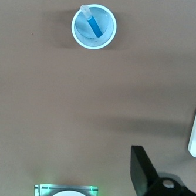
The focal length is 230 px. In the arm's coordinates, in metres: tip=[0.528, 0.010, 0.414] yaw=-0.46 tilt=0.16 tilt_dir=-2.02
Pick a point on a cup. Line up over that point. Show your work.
Cup: at (105, 35)
Spot straight below the gripper: (74, 46)
Error right in the image ≈ 0.071 m
Error up in the image ≈ 0.033 m
Image right, in the arm's axes = (cos(yaw), sin(yaw)) = (cos(-0.46), sin(-0.46)) = (0.896, -0.444)
Image up, in the arm's axes = (-sin(yaw), cos(yaw)) = (0.444, 0.896)
Move = error right × image right + error up × image up = 0.071 × (0.896, -0.444) + 0.033 × (0.444, 0.896) = (0.078, -0.002) m
Goal = tip + move = (0.528, 0.010) + (0.078, -0.002) = (0.606, 0.008) m
Length of the move = √(0.078² + (-0.002)²) = 0.078 m
Lined up before the move (within 0.02 m)? 0.078 ≥ 0.02, so no
